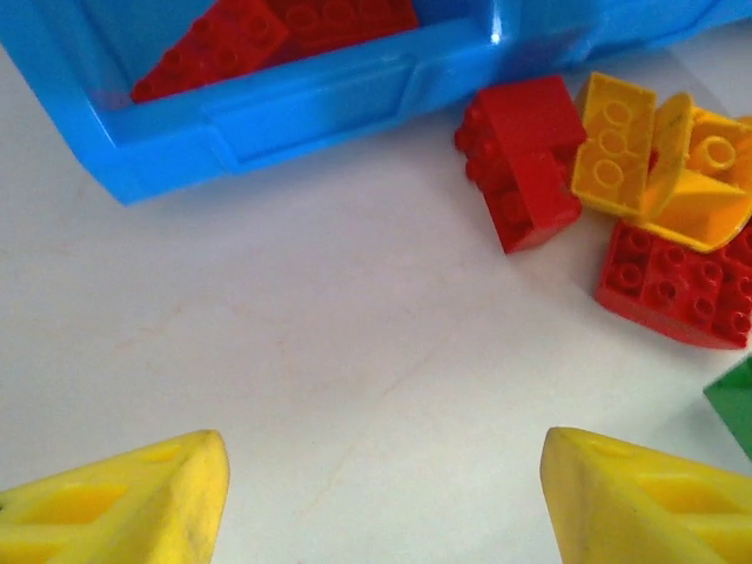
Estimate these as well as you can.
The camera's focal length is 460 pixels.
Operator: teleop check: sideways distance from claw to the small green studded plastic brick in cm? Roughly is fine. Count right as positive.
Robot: 13
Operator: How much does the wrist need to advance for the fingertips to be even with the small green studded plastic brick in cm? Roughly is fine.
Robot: 7
